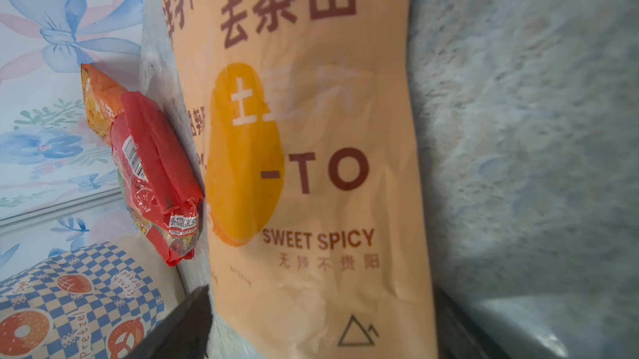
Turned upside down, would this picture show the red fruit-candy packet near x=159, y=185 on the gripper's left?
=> no
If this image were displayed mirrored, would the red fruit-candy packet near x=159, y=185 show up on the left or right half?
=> right
